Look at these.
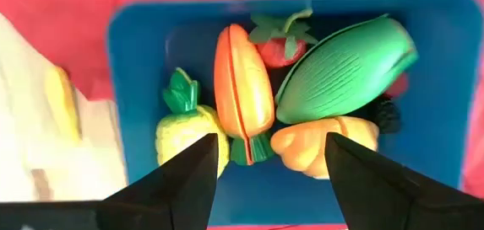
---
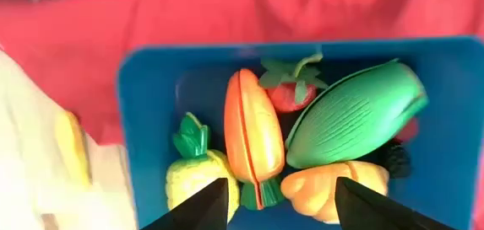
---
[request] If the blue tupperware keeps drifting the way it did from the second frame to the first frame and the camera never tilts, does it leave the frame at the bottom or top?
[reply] top
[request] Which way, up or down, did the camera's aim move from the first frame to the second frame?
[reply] up
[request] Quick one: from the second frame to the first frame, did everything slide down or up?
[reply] up
